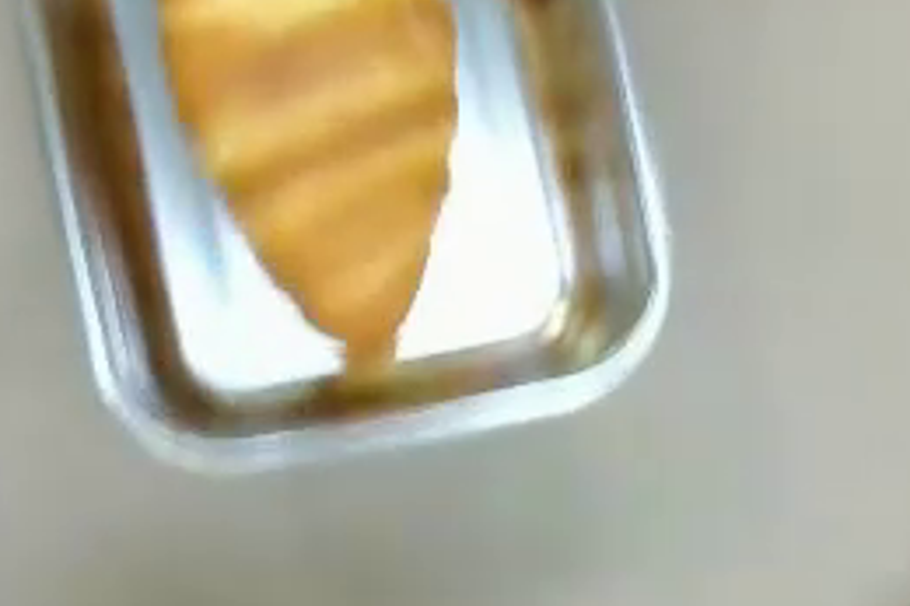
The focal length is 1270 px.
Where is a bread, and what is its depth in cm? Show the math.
Pixel: (302, 71)
Endpoints: (174, 91), (454, 74)
Size in pixels = sqrt((454 - 174)**2 + (91 - 74)**2) = 281 px
Actual size ~ 6.5 cm
Distance from the camera = focal length * actual size / size in pixels = 1270 * 6.5 / 281 = 29.4 cm
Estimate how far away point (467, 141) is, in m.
0.318
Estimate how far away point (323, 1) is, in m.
0.271
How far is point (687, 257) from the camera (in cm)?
32.1
